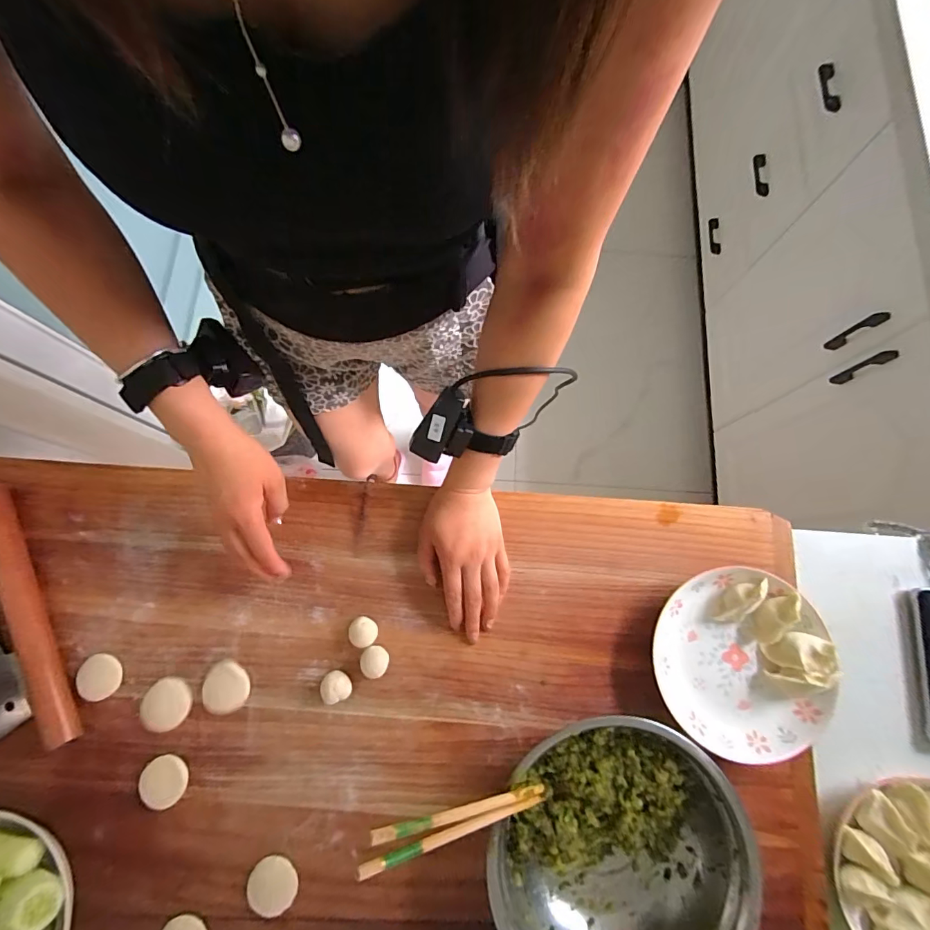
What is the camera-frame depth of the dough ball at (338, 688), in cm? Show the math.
Opposite edges: (335, 670), (335, 704)
Real span across the view ≈ 3.5 cm
Span in pixels = 704 − 670 = 34 px
Focal length ≈ 450 px
Distance = focal length × real span / span in pixels = 450 × 3.5 / 34 = 46.3 cm
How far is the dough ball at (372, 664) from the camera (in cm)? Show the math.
Opposite edges: (374, 645), (374, 680)
Real span across the view ≈ 3.6 cm
Span in pixels = 680 − 645 = 35 px
Distance = focal length × real span / span in pixels = 450 × 3.6 / 35 = 46.3 cm
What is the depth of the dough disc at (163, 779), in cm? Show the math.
Opposite edges: (161, 754), (161, 811)
Real span across the view ≈ 5.6 cm
Span in pixels = 811 − 754 = 57 px
Distance = focal length × real span / span in pixels = 450 × 5.6 / 57 = 44.2 cm
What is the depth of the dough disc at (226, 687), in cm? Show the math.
Opposite edges: (227, 659), (227, 714)
Real span across the view ≈ 5.6 cm
Span in pixels = 714 − 659 = 55 px
Distance = focal length × real span / span in pixels = 450 × 5.6 / 55 = 45.8 cm
